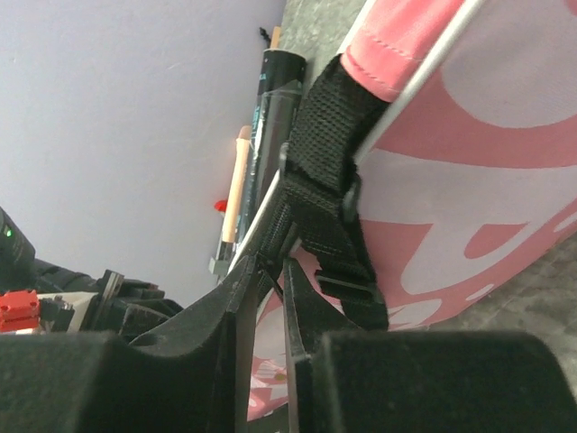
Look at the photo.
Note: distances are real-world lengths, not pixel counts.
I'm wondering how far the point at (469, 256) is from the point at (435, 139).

Roughly 9.5cm

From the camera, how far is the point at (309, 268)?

Roughly 14.2cm

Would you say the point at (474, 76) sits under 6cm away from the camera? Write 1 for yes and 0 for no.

0

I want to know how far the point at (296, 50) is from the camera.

Roughly 65.0cm

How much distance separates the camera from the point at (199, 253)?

Roughly 84.0cm

